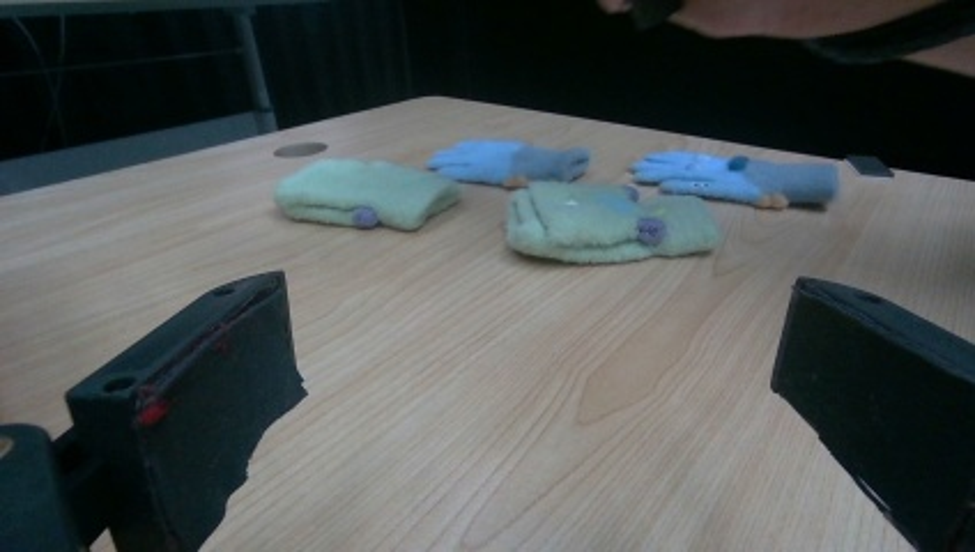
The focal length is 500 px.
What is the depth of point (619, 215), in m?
0.270
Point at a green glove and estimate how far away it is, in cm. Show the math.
Position in the image: (578, 224)
Edges: (509, 219), (718, 230)
Size in the image = √((718 - 509)² + (230 - 219)²) = 209 px
Real size ≈ 11.7 cm
Distance from the camera = focal length · real size / size in the image = 500 · 11.7 / 209 = 28.0 cm
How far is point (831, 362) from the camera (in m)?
0.078
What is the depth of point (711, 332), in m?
0.217
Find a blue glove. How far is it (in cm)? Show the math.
Position in the image: (507, 164)
Edges: (428, 163), (587, 163)
Size in the image = 587 - 428 = 159 px
Real size ≈ 12.7 cm
Distance from the camera = focal length · real size / size in the image = 500 · 12.7 / 159 = 39.9 cm
